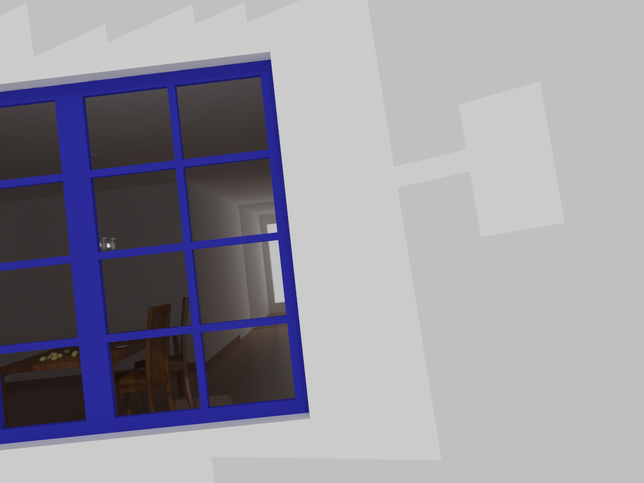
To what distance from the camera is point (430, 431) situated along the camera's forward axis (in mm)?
2129

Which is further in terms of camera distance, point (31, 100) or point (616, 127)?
point (31, 100)

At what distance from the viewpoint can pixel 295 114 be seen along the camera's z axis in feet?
7.12

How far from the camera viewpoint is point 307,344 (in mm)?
2149

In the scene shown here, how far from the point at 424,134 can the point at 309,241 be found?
0.61 meters

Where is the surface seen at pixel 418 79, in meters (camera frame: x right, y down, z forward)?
(0.37, -0.63, 2.16)

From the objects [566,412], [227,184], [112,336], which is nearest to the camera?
[566,412]

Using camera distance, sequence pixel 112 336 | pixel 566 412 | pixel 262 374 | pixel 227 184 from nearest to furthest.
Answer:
1. pixel 566 412
2. pixel 112 336
3. pixel 262 374
4. pixel 227 184

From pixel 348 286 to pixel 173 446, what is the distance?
0.92 metres

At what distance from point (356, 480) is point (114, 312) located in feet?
19.8

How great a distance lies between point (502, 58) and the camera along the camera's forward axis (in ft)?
7.05

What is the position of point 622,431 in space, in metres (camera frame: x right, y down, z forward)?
(1.14, 0.72, 2.11)

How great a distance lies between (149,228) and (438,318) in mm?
5978

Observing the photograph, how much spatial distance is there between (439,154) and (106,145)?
3677 mm

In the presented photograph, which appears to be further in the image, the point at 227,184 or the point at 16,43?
the point at 227,184

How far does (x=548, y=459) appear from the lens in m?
2.11

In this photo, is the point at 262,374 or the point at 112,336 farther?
the point at 262,374

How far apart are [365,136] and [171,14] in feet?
2.96

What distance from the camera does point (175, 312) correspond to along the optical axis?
740 cm

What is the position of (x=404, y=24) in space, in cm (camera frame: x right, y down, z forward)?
(32, -84, 216)

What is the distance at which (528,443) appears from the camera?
212 centimetres

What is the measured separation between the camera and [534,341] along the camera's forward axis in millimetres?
2125

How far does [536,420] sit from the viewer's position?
2.12 m
